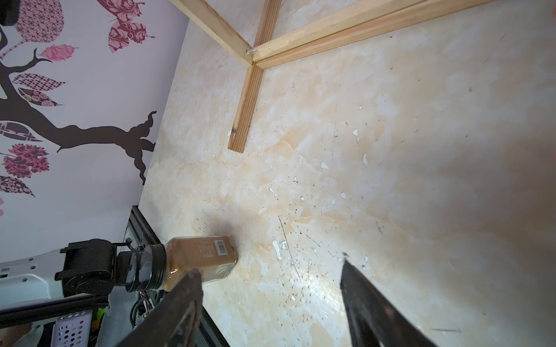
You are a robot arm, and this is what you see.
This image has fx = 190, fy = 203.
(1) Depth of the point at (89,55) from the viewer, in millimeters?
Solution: 571mm.
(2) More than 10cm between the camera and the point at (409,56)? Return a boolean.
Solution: True
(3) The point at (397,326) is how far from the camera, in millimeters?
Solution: 61mm.
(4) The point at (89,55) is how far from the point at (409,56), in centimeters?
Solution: 79.8cm.
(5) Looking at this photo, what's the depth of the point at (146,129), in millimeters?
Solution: 699mm.
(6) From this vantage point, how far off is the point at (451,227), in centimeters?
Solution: 13.2cm.
